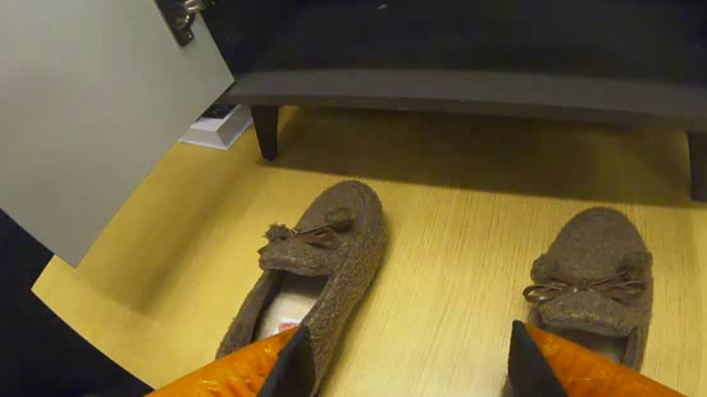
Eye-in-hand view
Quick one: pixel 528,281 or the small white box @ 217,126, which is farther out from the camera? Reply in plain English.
Probably the small white box @ 217,126.
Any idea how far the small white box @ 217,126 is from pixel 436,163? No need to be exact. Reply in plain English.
Roughly 296 millimetres.
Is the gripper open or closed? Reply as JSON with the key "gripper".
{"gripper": "open"}
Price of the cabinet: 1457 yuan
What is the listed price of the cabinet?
1457 yuan
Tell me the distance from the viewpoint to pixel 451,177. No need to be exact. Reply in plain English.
401 millimetres, roughly.
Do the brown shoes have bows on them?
Yes, they do.
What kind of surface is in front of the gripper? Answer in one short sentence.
It is a light, yellowish surface with a wood grain.
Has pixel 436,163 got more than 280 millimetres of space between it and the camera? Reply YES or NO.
YES
